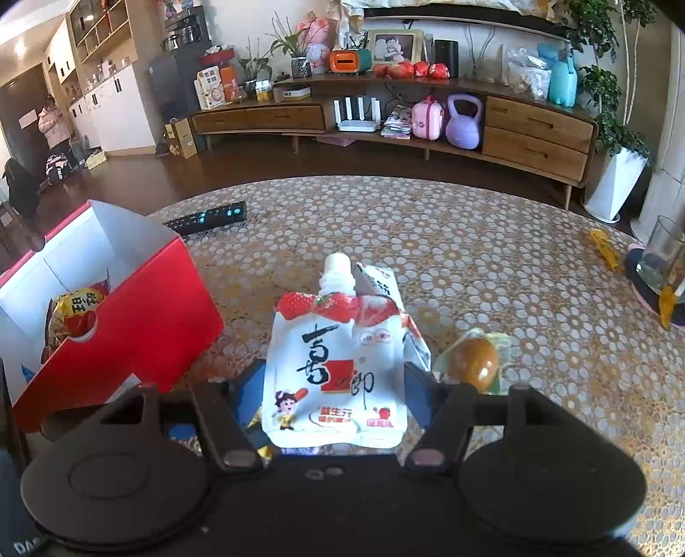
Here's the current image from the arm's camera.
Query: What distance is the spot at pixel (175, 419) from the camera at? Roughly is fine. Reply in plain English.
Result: Somewhere near 3 inches.
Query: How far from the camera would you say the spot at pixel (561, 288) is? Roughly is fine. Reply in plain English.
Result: Approximately 11 inches.
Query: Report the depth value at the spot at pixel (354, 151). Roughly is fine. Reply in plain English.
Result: Depth: 69 inches.
